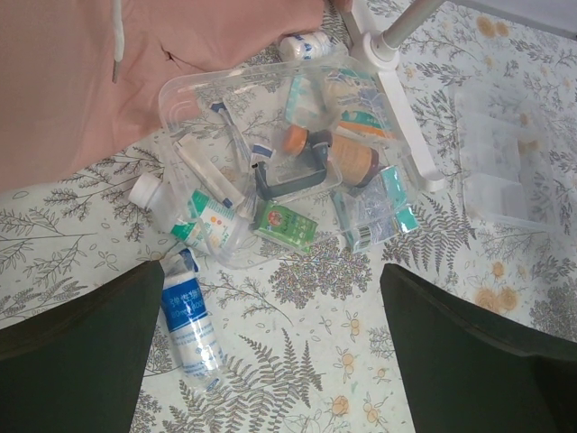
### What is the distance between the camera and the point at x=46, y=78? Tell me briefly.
Estimated at 18.4 cm.

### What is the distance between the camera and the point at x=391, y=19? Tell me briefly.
Estimated at 54.8 cm.

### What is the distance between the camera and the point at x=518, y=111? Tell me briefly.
Estimated at 61.5 cm.

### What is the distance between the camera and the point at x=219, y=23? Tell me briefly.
Estimated at 37.1 cm.

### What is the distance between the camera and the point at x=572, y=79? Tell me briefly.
Estimated at 70.6 cm.

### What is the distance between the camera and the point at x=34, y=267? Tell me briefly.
Estimated at 30.0 cm.

